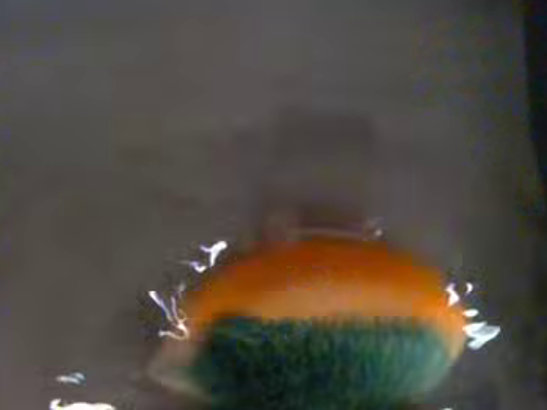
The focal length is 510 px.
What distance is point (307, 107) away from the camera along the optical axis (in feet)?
0.308

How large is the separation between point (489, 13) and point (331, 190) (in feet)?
0.146

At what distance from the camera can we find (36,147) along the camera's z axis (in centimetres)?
9.8

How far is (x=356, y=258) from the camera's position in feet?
0.302

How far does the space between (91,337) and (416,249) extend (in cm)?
6.4

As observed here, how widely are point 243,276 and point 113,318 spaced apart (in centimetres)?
2.7

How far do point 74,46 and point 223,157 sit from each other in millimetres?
34

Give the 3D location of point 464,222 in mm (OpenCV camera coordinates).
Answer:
(36, 3, 94)

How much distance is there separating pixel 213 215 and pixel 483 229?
0.051 m

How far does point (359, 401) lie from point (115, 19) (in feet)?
0.259

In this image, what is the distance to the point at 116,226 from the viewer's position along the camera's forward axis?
9.9cm

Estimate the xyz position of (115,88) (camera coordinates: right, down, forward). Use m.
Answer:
(-0.029, -0.022, 0.096)

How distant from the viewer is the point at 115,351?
0.329ft

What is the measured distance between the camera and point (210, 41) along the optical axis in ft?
0.308

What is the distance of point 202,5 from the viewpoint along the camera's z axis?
0.094 metres

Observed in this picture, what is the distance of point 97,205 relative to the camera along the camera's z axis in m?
0.099

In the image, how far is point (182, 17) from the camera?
94mm

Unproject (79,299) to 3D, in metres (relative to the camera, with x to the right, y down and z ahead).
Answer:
(-0.037, 0.018, 0.101)
